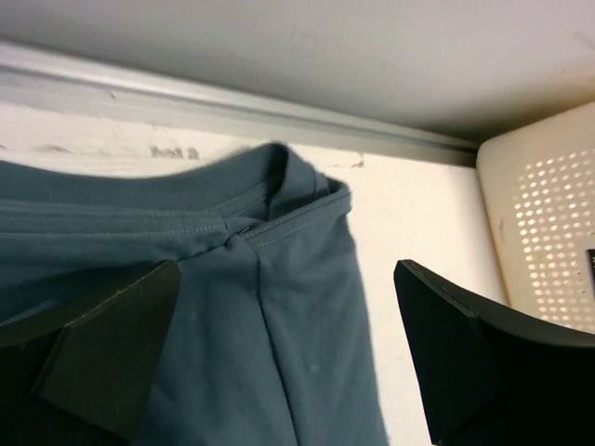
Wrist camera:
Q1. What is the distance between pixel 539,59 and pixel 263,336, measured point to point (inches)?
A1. 12.4 inches

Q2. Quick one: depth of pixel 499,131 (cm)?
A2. 45.4 centimeters

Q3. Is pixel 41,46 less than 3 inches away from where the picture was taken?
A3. no

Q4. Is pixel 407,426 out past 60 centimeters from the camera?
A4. no

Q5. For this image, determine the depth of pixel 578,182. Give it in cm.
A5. 36.7 centimeters

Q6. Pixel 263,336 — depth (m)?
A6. 0.183 meters

